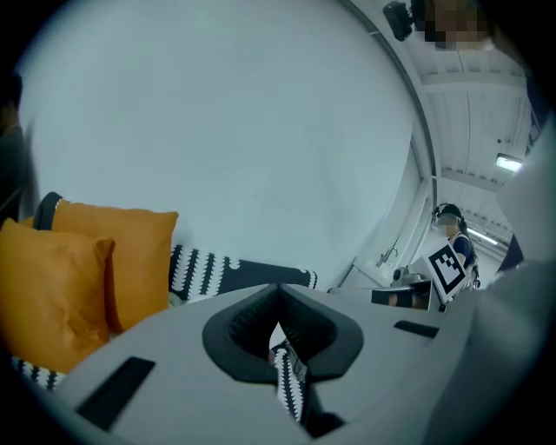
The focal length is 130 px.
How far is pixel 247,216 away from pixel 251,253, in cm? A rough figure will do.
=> ~17 centimeters.
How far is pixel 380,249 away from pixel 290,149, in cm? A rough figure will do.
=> ~126 centimeters.
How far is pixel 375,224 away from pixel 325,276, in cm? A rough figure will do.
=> ~58 centimeters.
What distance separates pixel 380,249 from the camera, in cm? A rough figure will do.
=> ~108 centimeters.
